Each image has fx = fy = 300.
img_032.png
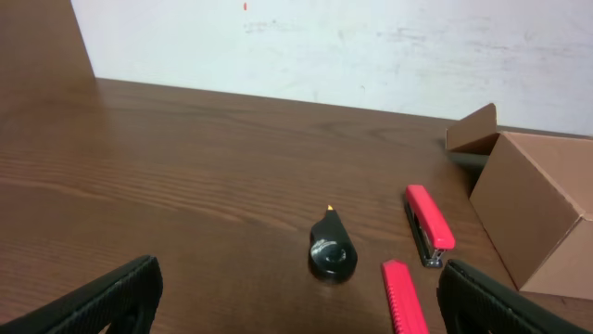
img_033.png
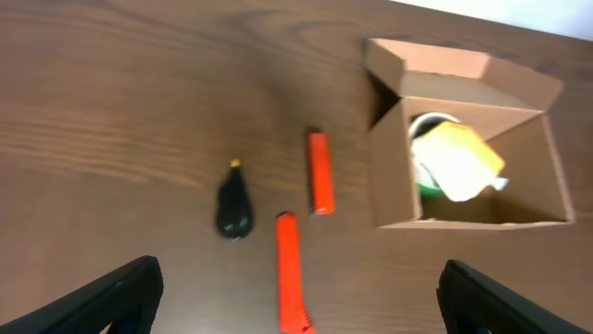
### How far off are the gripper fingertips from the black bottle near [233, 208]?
approximately 25.3 cm

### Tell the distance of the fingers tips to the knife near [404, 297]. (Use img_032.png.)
approximately 19.6 cm

